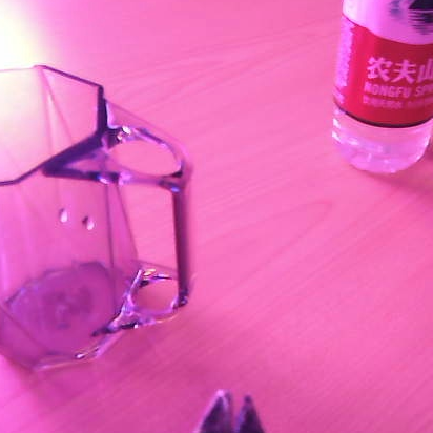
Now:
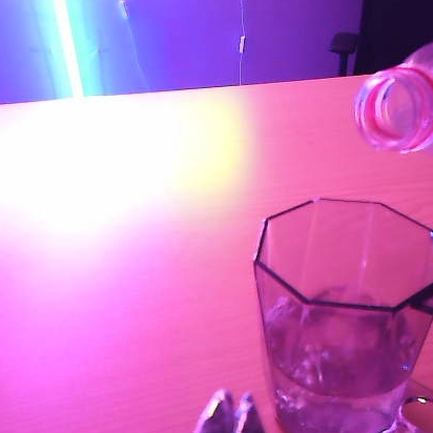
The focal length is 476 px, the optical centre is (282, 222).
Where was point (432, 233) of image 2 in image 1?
[97, 89]
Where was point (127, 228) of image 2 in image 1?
out of view
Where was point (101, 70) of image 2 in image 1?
out of view
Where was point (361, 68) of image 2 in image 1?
out of view
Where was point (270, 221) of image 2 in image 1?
out of view
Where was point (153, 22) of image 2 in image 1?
out of view
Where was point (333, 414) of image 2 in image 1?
[31, 322]
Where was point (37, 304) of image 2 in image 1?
out of view
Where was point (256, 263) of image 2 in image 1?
out of view
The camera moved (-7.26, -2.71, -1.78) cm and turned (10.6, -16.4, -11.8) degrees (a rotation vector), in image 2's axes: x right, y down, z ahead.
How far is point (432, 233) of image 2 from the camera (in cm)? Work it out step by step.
Match in image 1: (97, 89)
Lens distortion: small
Corrected for the turn = (97, 89) rotated by (-10.6, 16.4, 11.8) degrees = (264, 167)
Parallax in x = 264 - 432 = -168 px
Pixels from centre = 264 - 282 = -18 px
Depth = (focal length * move right - pixels from centre * move ahead) / parallax = (476 * (-7.26) - (-18) * (-1.78)) / (-168) = (-3455.76 - 32.04) / (-168) = -3487.8 / (-168) = 20.8 cm
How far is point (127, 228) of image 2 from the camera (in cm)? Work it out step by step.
Match in image 1: out of view, so can't triangulate
Depth by eye ~ 39.4 cm
